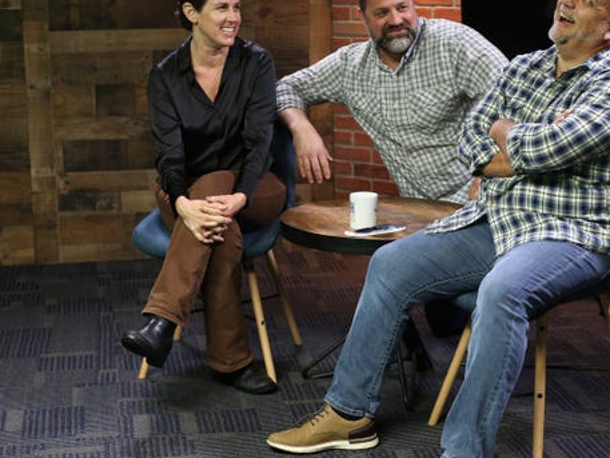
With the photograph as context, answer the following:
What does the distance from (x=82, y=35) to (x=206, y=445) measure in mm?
2491

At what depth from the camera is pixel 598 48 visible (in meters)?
3.42

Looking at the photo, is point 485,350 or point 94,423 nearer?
point 485,350

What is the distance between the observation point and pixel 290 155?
4.30 metres

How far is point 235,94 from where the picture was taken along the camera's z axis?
13.7ft

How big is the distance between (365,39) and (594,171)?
2.39m

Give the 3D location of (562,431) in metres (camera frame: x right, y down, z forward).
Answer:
(0.76, 0.60, 3.66)

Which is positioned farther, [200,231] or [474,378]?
[200,231]

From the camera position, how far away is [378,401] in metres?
3.52

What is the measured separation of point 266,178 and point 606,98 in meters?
1.31

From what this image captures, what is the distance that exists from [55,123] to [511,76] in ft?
8.56

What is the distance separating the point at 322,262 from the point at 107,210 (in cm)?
100

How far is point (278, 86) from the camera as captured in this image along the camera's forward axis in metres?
4.39

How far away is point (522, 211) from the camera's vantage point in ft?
11.2

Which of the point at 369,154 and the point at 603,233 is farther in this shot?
the point at 369,154

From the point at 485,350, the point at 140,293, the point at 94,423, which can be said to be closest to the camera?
the point at 485,350

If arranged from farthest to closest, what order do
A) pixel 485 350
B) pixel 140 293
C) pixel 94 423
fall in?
pixel 140 293, pixel 94 423, pixel 485 350

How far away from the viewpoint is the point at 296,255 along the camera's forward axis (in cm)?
574

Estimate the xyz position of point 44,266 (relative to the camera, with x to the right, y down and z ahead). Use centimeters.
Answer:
(-117, 17, 566)

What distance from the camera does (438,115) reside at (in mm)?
4201

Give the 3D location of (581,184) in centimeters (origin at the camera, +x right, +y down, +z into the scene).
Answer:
(74, -12, 334)

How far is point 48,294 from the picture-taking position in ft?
17.1

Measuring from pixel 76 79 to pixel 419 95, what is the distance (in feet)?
6.36
